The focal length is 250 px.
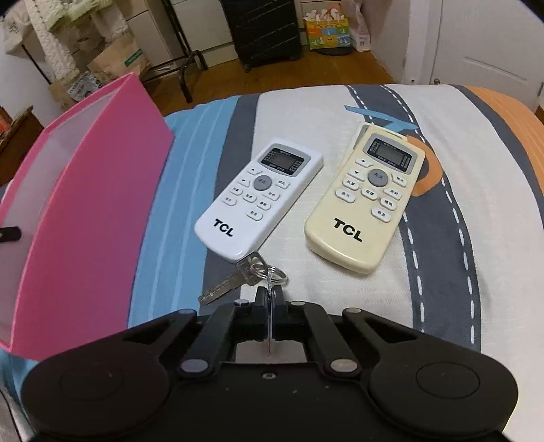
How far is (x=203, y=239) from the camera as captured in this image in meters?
0.203

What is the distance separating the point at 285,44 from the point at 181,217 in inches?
54.85

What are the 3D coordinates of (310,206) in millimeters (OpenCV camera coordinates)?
(36, -27, 207)

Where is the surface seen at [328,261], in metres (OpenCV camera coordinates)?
(0.046, 0.017, 0.184)

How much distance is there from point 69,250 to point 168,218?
111mm

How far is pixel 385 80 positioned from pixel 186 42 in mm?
1174

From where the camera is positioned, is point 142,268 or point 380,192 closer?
point 380,192

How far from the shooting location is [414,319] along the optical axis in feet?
0.482

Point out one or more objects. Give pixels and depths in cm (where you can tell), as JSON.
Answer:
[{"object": "cream TCL remote", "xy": [367, 203], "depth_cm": 16.6}, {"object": "box", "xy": [85, 211], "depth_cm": 15.1}, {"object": "key ring", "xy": [277, 275]}, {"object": "white TCL remote", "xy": [258, 197], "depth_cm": 20.9}]

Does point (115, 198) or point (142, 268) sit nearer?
point (115, 198)

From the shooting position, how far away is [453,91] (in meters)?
0.252

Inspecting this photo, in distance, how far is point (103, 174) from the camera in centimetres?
17.0

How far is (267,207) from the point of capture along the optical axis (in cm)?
20.1

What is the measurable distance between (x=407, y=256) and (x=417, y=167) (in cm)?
7.3

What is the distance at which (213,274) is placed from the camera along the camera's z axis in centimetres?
20.1

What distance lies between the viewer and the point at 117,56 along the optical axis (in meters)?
0.949

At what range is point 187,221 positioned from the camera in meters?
0.229

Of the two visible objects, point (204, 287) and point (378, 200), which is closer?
point (378, 200)
